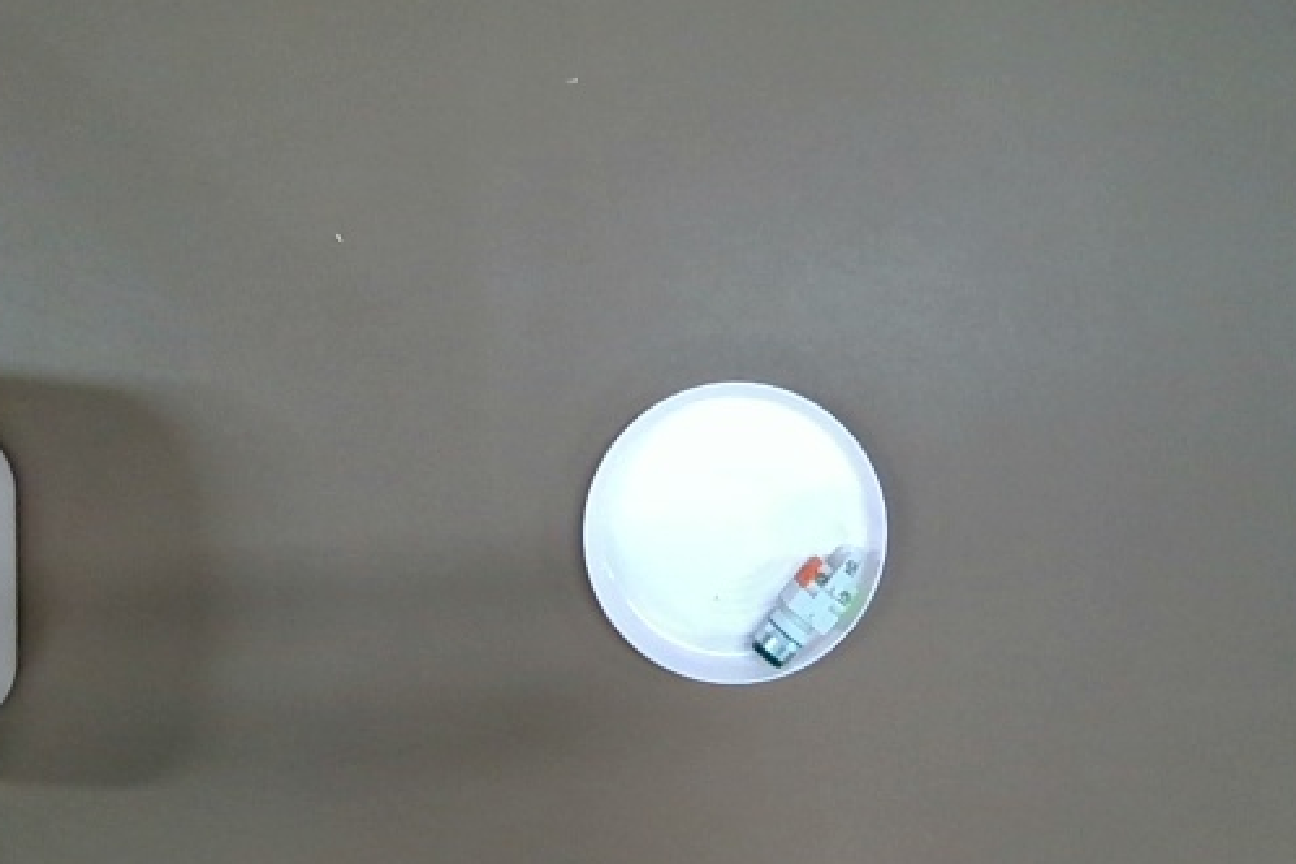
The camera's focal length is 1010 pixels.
Q1. Give me the range from the camera to the plate at [735, 480]. Use inches. Reply in plain English.
A1. Close to 24.4 inches.

Q2. In this image, is the plate at [735, 480] narrower than 4 inches? (Y/N)
A2. N

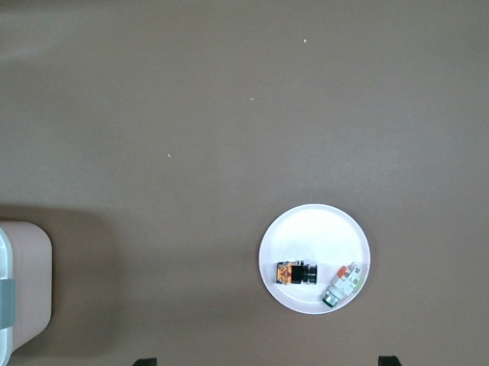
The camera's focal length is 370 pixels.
Q3. Give me the range from the camera to the plate at [314, 234]. Use inches. Reply in plain English.
A3. Close to 24.8 inches.

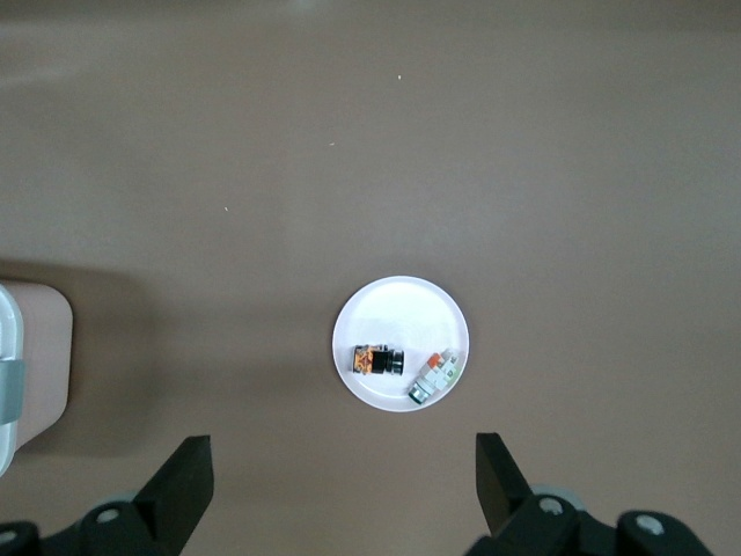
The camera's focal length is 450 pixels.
Q4. Give me the range from the camera to the plate at [408, 313]. Use inches. Reply in plain English.
A4. Close to 24.2 inches.

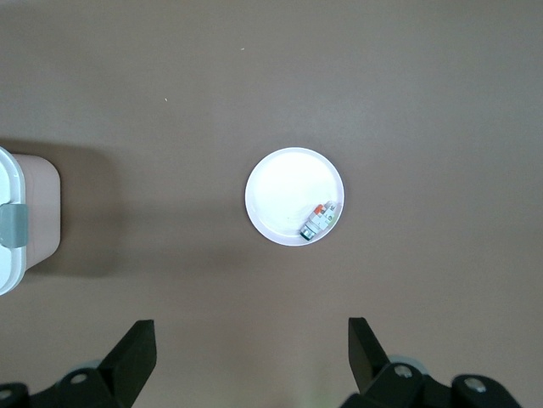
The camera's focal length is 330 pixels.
Q5. Give me the range from the camera to the plate at [294, 178]. Use inches. Reply in plain English.
A5. Close to 24.4 inches.

